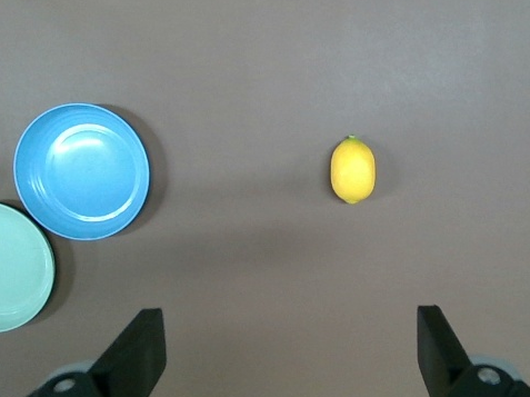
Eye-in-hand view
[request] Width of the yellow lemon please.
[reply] About 2.4 inches
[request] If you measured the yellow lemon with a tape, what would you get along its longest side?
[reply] About 3.6 inches
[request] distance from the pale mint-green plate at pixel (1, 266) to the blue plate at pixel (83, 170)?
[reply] About 8.0 inches
